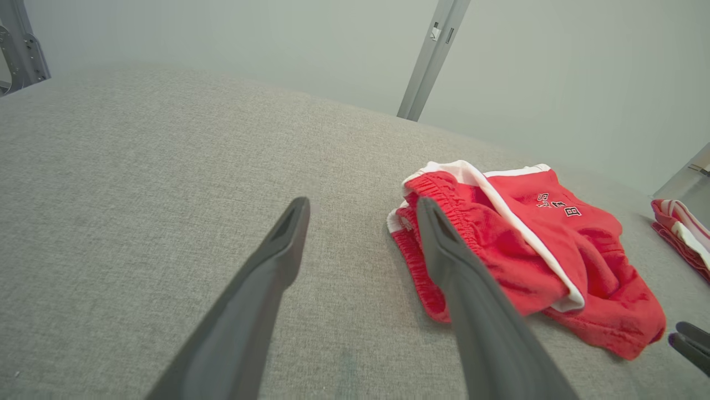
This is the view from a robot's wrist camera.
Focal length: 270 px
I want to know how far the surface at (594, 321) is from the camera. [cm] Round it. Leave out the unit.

19

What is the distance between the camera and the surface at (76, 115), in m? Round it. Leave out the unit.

0.24

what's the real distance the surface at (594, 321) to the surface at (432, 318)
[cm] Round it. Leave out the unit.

13

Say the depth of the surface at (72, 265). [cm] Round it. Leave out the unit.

15

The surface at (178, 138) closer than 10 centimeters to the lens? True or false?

false

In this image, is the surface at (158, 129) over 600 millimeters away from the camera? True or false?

false

